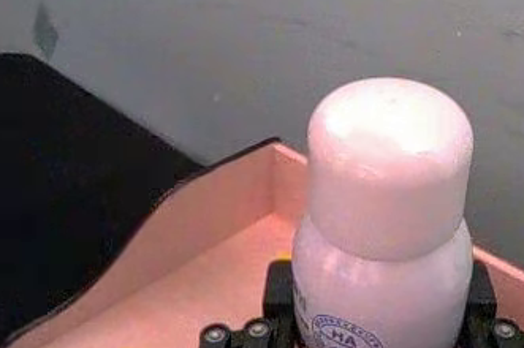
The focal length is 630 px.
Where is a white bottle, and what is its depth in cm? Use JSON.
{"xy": [380, 253], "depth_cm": 12.3}
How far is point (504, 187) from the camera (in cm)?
39.5
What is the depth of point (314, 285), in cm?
13.3
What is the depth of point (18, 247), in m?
0.488
